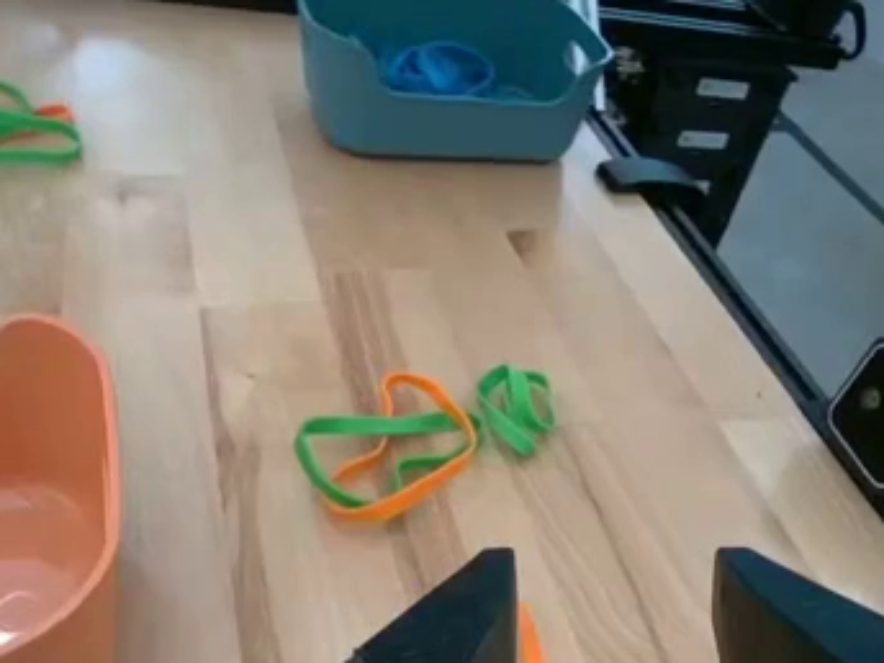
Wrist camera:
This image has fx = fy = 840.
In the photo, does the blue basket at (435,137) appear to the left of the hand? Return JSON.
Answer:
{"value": true}
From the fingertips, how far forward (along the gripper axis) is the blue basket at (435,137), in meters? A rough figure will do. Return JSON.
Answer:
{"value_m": 0.35}
